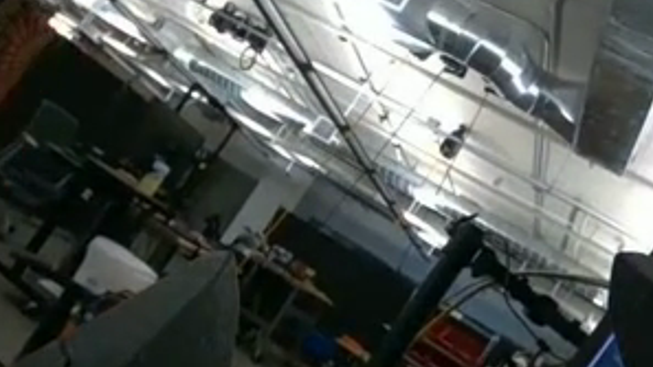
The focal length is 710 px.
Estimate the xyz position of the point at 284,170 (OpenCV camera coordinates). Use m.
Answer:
(-0.304, -0.102, 5.293)

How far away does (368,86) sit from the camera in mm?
5182

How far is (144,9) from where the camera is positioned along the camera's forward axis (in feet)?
17.69

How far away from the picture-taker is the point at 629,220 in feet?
15.86

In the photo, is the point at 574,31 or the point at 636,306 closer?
the point at 636,306

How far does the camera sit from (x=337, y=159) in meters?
5.32

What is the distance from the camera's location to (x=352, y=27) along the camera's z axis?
182.51 inches

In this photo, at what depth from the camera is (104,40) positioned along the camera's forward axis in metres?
5.51

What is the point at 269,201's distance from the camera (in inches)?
205.98

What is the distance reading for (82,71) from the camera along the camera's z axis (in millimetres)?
5293

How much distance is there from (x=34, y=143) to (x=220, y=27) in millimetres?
1538

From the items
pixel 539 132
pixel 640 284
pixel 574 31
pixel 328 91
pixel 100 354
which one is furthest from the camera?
pixel 328 91

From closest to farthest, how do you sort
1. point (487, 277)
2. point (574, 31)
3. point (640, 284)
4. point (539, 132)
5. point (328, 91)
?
point (640, 284), point (487, 277), point (574, 31), point (539, 132), point (328, 91)

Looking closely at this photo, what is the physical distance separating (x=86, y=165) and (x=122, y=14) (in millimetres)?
1300

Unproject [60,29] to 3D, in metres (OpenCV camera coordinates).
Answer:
(-1.974, -1.149, 5.348)

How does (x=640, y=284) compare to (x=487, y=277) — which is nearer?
(x=640, y=284)

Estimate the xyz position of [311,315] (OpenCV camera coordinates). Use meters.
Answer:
(-0.105, 0.928, 5.098)

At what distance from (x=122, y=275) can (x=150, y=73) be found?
2065 millimetres

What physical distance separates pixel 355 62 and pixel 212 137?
3.882 feet

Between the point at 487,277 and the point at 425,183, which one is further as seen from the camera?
the point at 425,183

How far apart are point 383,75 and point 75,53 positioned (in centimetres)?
228.2

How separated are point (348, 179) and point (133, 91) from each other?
66.77 inches

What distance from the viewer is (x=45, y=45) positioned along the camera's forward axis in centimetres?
531.4
